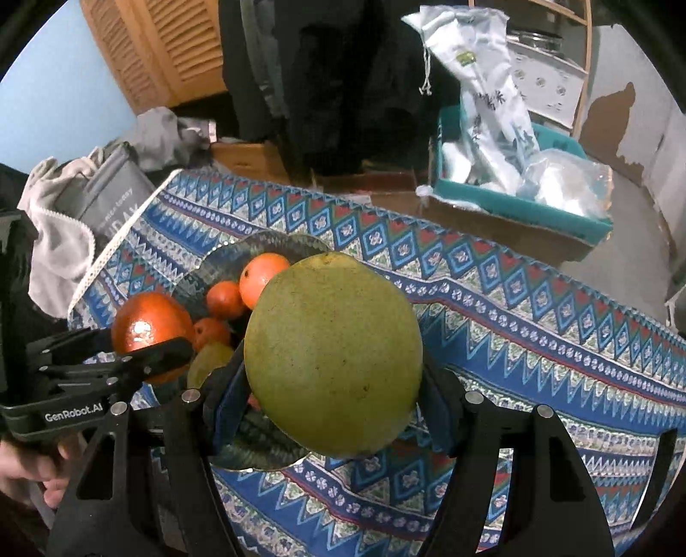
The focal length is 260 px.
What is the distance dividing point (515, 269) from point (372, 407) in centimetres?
23.7

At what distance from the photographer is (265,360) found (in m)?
0.085

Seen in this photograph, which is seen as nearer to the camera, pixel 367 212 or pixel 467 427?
pixel 467 427

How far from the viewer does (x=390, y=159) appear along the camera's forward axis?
65.6 centimetres

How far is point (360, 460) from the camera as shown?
17.1cm

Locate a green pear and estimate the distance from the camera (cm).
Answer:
(332, 356), 8.0 cm

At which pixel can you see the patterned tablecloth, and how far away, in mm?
[536, 326], 206 mm

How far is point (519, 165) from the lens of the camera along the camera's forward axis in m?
0.339

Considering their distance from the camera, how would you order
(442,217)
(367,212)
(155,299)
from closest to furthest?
1. (155,299)
2. (367,212)
3. (442,217)

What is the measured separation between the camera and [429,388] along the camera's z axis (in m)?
0.084

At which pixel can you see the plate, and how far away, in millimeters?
[223,262], 313 millimeters

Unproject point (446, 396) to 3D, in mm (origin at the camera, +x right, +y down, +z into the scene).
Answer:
(38, 39, 75)

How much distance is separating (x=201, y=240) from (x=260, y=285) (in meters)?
0.187

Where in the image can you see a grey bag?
[107, 197]

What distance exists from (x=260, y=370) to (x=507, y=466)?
244 mm

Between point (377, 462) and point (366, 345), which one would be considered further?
point (377, 462)

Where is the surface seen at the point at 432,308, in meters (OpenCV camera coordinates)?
(0.090, 0.028, 0.224)

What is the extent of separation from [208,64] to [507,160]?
76.3cm

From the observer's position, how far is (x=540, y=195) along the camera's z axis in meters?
0.321

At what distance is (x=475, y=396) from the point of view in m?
0.073

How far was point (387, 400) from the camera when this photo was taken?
8.2cm
